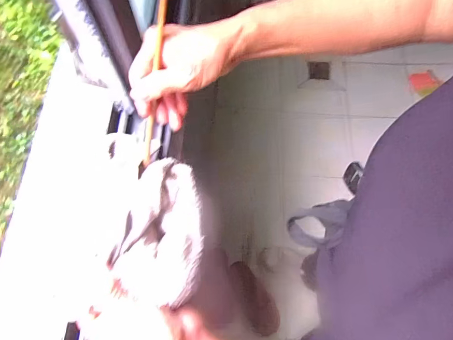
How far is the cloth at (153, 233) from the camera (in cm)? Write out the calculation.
Opposite edges: (186, 164), (145, 301)
Actual span ≈ 14.9 cm
Span in pixels = √((186 - 145)² + (301 - 164)²) = 143 px
Focal length ≈ 310 px
Depth = focal length × actual span / span in pixels = 310 × 14.9 / 143 = 32.3 cm
